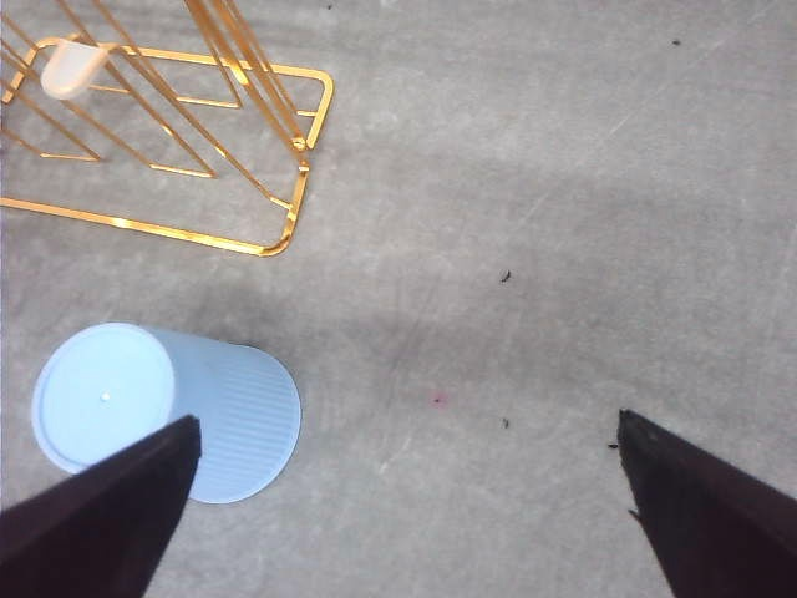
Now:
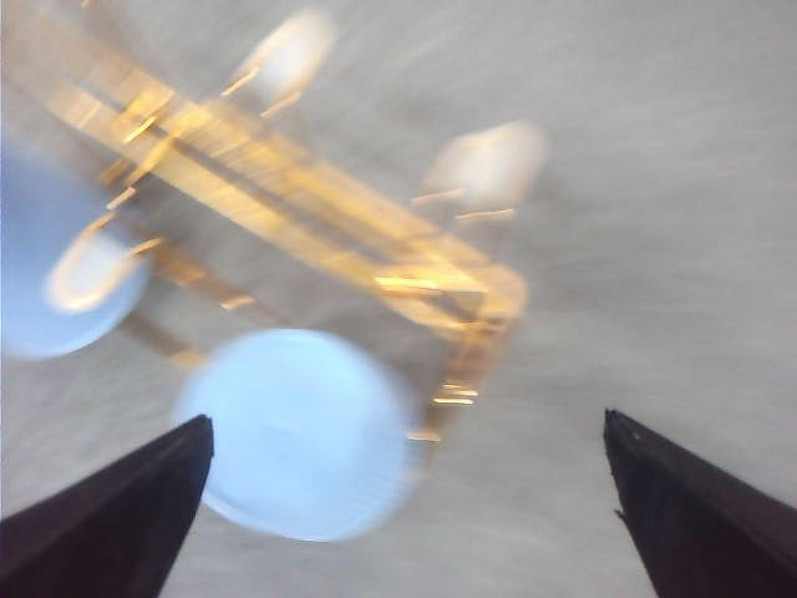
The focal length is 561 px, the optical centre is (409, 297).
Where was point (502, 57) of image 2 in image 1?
out of view
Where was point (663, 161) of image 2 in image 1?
out of view
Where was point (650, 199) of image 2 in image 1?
out of view
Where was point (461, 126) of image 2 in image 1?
out of view
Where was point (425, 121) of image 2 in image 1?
out of view
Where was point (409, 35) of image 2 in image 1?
out of view
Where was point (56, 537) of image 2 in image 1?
on the gripper
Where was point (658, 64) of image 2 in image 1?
out of view
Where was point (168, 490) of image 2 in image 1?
on the gripper
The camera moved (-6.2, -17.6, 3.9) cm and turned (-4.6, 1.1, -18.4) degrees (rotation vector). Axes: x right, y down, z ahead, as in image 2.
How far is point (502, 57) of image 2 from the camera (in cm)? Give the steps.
In image 1: out of view, so can't triangulate
Depth by eye ≈ 35.1 cm
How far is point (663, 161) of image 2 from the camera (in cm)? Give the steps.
In image 1: out of view, so can't triangulate
Depth by eye ≈ 33.3 cm
